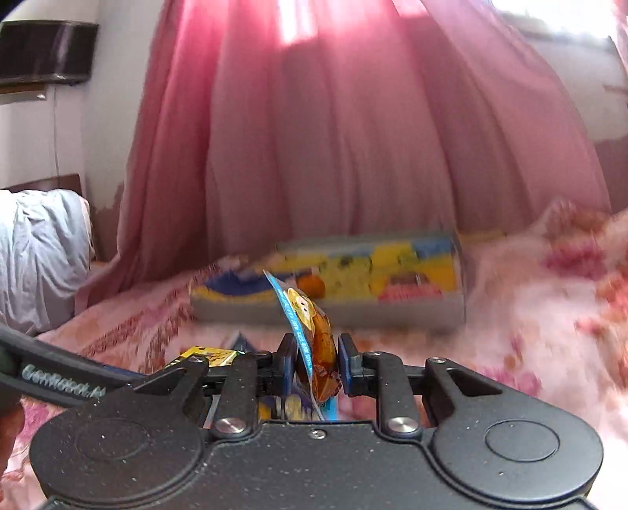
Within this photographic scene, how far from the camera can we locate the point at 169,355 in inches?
13.54

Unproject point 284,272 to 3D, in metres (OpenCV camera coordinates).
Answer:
(-0.059, 0.003, 0.522)

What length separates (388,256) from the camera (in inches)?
18.64

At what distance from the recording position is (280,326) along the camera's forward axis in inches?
12.84

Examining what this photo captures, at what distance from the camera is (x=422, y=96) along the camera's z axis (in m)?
0.464

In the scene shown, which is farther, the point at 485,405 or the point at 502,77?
the point at 502,77

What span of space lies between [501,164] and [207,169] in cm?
62.9

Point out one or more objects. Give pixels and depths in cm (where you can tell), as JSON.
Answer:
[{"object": "white pillow", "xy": [39, 251]}, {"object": "pink curtain", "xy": [353, 137], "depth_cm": 55.7}]

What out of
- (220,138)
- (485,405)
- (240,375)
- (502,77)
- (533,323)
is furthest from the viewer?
(220,138)

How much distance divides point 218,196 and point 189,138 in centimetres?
16.8

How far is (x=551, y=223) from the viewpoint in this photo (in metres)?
0.316

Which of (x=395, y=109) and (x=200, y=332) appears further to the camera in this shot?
(x=395, y=109)

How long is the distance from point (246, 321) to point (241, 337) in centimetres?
3.7

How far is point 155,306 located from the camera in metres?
0.538

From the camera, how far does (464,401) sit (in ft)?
0.198

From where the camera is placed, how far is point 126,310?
1.717 ft

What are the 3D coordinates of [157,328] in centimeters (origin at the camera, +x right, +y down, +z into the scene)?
(-23.5, 8.6, 37.9)
